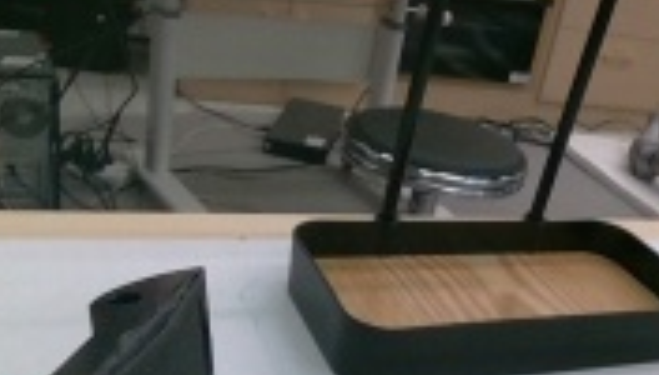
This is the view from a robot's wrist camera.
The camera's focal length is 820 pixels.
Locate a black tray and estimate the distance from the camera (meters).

(496, 298), 0.40 m

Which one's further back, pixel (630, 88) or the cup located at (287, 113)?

not in the image

